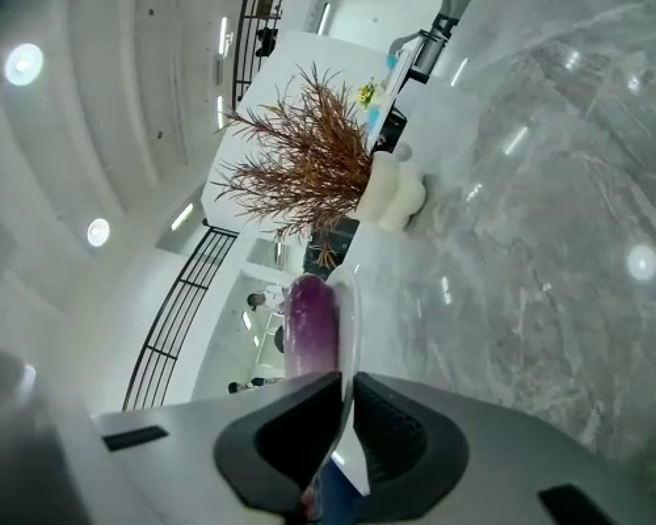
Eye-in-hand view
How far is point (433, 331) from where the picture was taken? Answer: 0.159 m
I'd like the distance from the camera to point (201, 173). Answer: 5.611 m
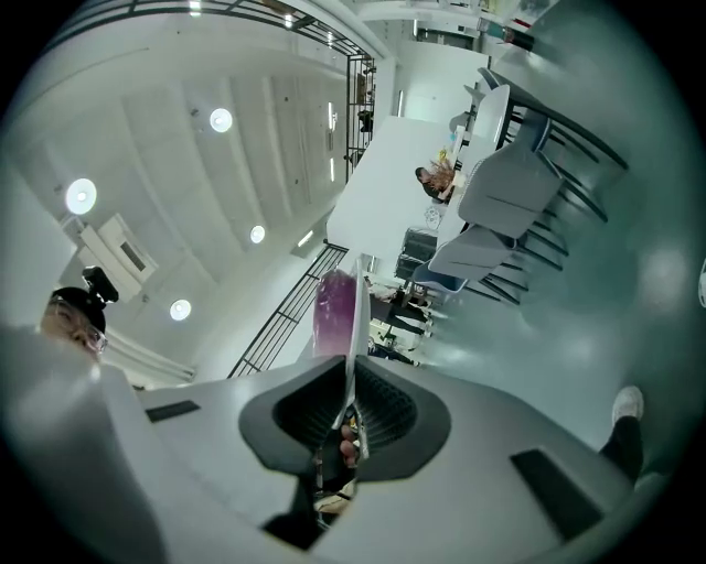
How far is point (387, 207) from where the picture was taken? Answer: 4.230 m
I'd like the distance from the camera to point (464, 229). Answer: 0.809 m
